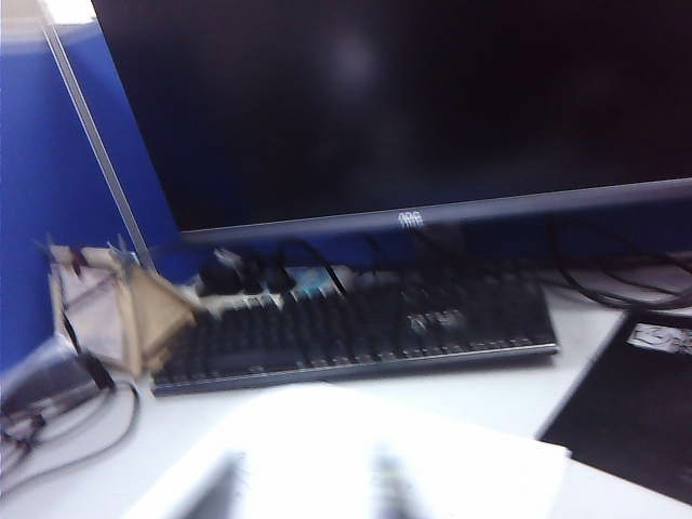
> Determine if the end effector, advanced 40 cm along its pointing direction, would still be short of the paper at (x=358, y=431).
no
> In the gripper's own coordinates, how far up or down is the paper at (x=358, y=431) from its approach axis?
down by 27.7 cm
